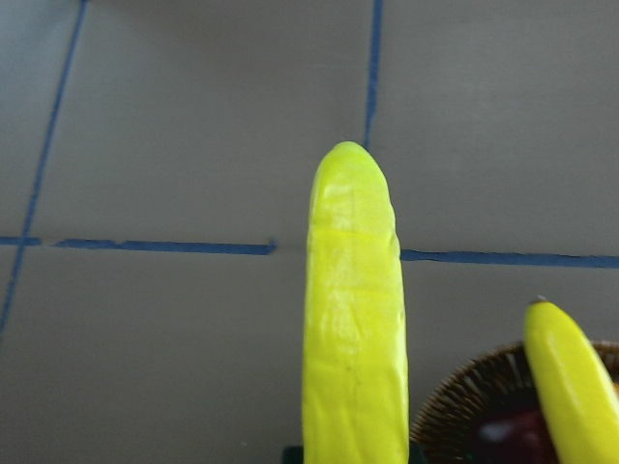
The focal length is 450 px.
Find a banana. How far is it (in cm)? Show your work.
Location: (355, 364)
Endpoints: (305, 303), (403, 302)
Size in the image = sqrt((403 - 305)^2 + (303 - 302)^2) = 98 px
Real size ≈ 3.0 cm
Depth = focal length * real size / size in the image = 450 * 3.0 / 98 = 13.8 cm
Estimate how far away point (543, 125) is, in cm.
40.2
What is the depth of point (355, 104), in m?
0.457
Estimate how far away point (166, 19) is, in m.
0.559
